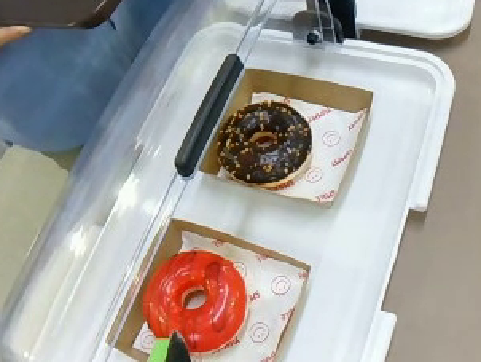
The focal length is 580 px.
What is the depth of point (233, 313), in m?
0.468
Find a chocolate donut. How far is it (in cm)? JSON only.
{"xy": [266, 141], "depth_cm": 55.6}
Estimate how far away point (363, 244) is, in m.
0.511
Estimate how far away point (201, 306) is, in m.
0.469
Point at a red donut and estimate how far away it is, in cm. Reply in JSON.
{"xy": [212, 324], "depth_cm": 46.1}
